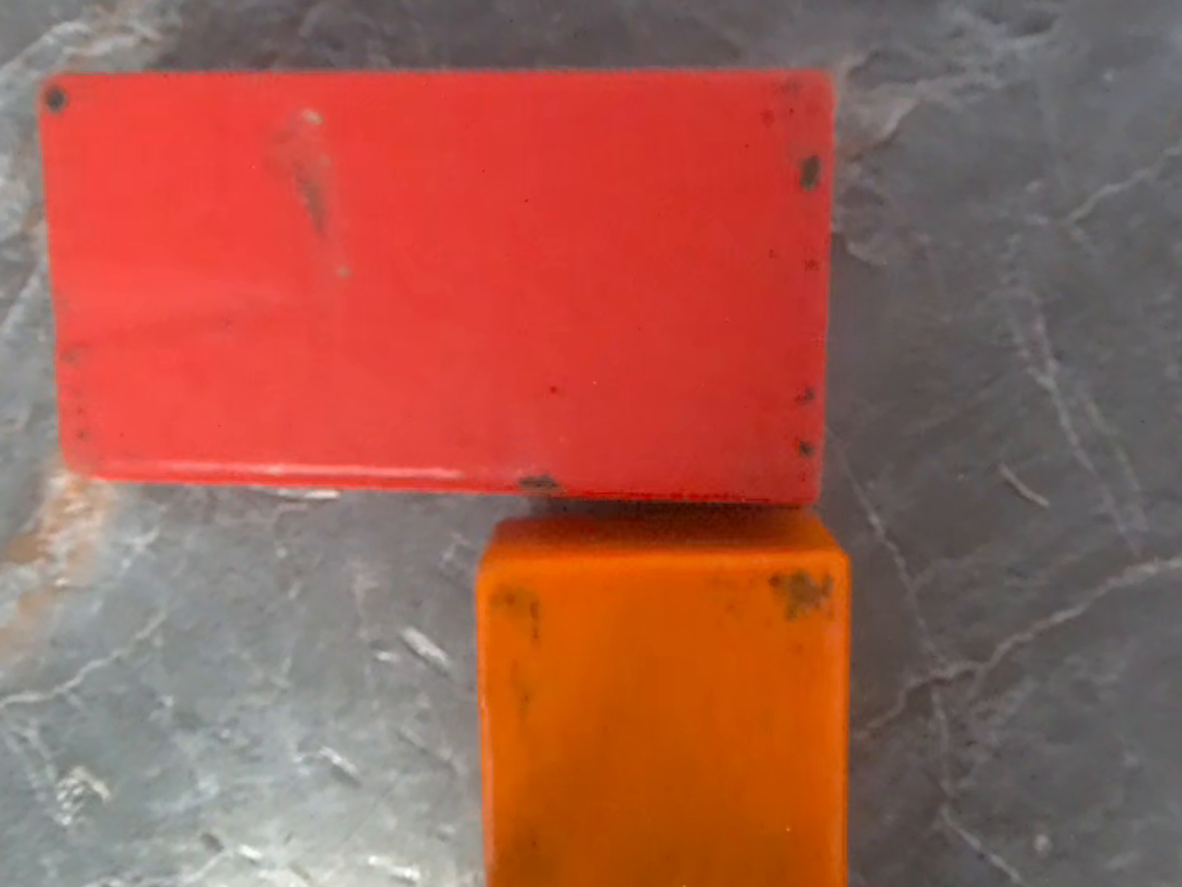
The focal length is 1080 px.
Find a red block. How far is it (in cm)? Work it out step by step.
Position in the image: (437, 284)
Endpoints: (52, 286), (826, 286)
Size in pixels = 826 − 52 = 774 px
True size ≈ 6.1 cm
Depth = focal length × true size / size in pixels = 1080 × 6.1 / 774 = 8.5 cm
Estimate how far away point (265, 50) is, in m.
0.097
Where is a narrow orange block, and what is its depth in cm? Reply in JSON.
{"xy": [661, 741], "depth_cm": 8.3}
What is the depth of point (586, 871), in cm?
8.4
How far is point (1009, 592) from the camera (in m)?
0.099
